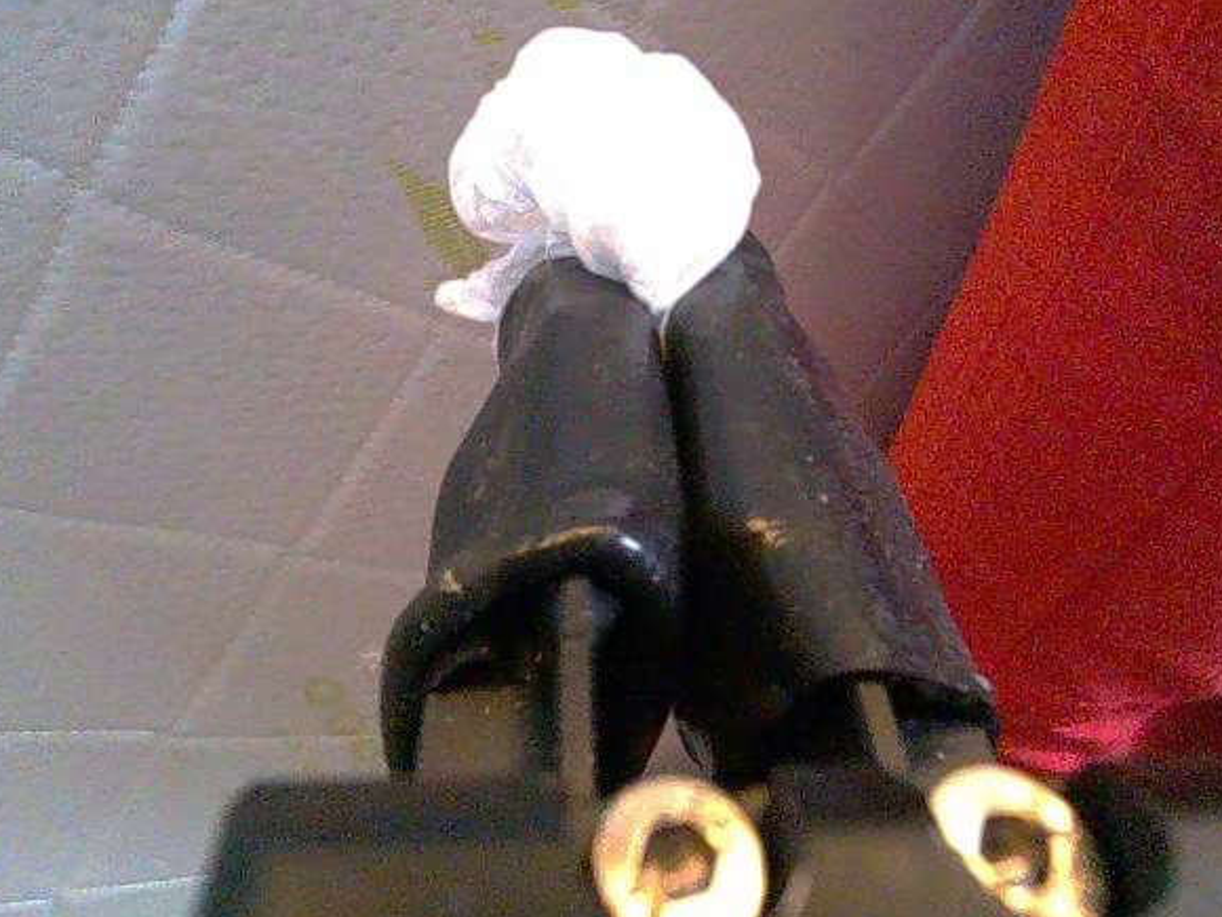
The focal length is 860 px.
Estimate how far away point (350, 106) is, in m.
0.210
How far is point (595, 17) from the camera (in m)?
0.224
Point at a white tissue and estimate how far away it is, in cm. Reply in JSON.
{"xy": [605, 157], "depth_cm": 7.4}
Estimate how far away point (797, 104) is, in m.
0.266
